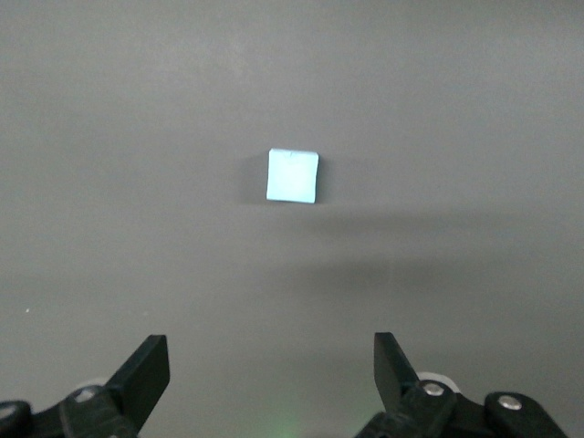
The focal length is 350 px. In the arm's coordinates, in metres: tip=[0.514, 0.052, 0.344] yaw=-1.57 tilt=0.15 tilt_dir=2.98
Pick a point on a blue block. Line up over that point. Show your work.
Blue block: pixel (290, 168)
Going straight down, the gripper lands at: (293, 209)
Gap right in the image ≈ 0.000 m
Gap up in the image ≈ 0.063 m
Image right, in the arm's axes = (cos(yaw), sin(yaw)) = (cos(-1.57), sin(-1.57)) = (0.001, -1.000)
Image up, in the arm's axes = (-sin(yaw), cos(yaw)) = (1.000, 0.001)
Move = gap right · image right + gap up · image up = 0.000 · (0.001, -1.000) + 0.063 · (1.000, 0.001) = (0.063, 0.000) m
New position = tip + move = (0.514, 0.052) + (0.063, 0.000) = (0.577, 0.052) m
Distance to move = √(0.063² + 0.000²) = 0.063 m
Lined up before moving (within 0.02 m)? 0.063 ≥ 0.02, so no
